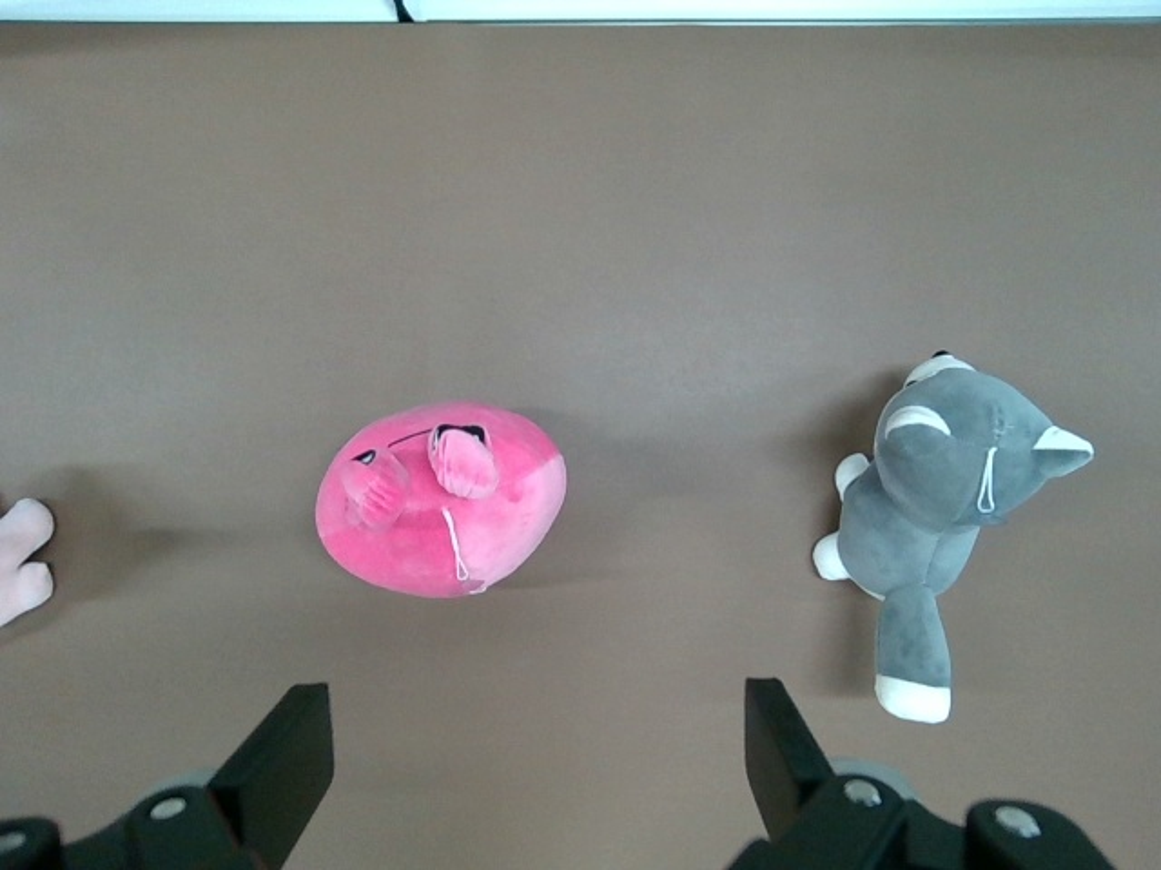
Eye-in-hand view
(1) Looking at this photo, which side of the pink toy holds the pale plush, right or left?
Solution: left
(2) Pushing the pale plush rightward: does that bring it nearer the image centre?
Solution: yes
